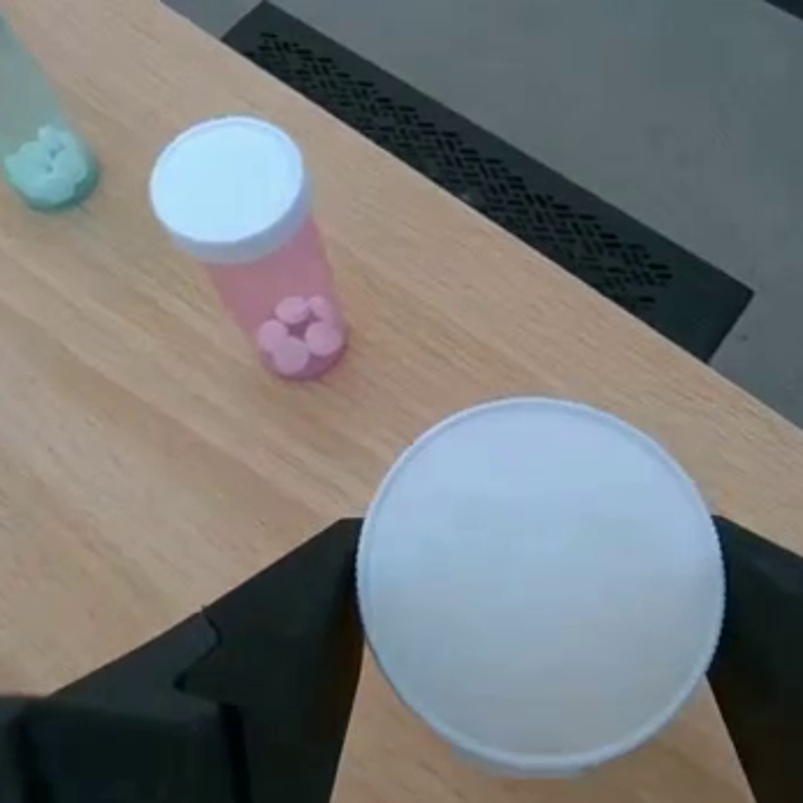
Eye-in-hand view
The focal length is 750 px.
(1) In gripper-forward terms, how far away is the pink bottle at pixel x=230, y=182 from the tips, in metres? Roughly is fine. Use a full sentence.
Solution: Moving straight along its axis, the tool tip reaches the level of the pink bottle at pixel x=230, y=182 after 0.03 m.
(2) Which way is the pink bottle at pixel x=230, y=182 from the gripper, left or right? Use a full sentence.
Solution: To center on the pink bottle at pixel x=230, y=182, the arm must translate left.
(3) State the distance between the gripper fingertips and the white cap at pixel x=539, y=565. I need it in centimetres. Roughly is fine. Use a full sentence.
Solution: Measured from the fingertips, the white cap at pixel x=539, y=565 is 2 cm away.
